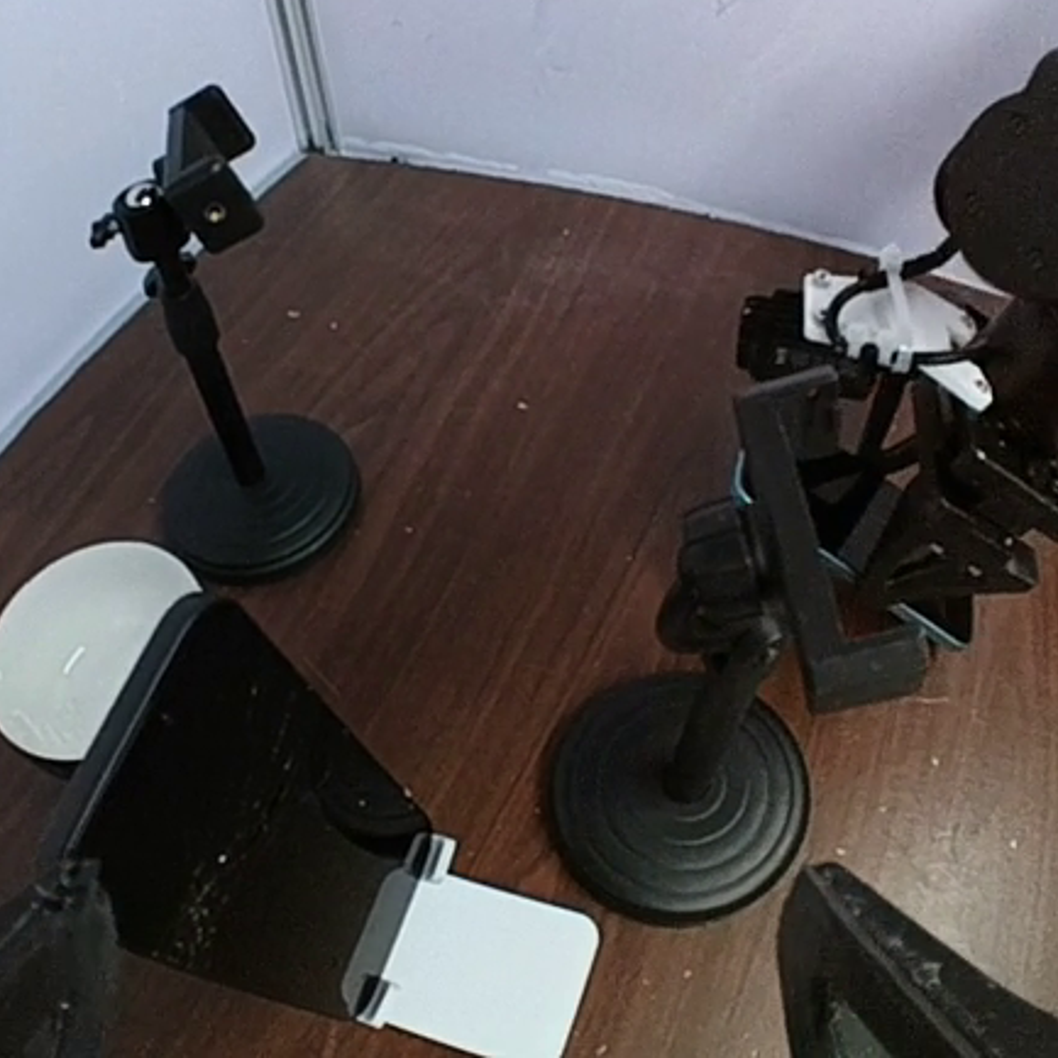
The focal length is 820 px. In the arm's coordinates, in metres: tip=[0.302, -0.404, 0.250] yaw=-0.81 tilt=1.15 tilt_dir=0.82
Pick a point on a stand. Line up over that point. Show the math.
Stand: at (262, 497)
Spot straight below the gripper: (515, 1041)
Gap right in the picture ≈ -0.124 m
Gap up in the picture ≈ 0.264 m
Picture right, in the arm's axes = (cos(yaw), sin(yaw)) = (cos(-0.81), sin(-0.81)) = (0.689, -0.724)
Picture up, in the arm's axes = (-sin(yaw), cos(yaw)) = (0.724, 0.689)
Move = gap right · picture right + gap up · picture up = -0.124 · (0.689, -0.724) + 0.264 · (0.724, 0.689) = (0.106, 0.272) m
Target = tip + move = (0.302, -0.404) + (0.106, 0.272) = (0.408, -0.132) m
Distance to move = √(0.106² + 0.272²) = 0.292 m
Lined up before the move (within 0.02 m)? 0.292 ≥ 0.02, so no
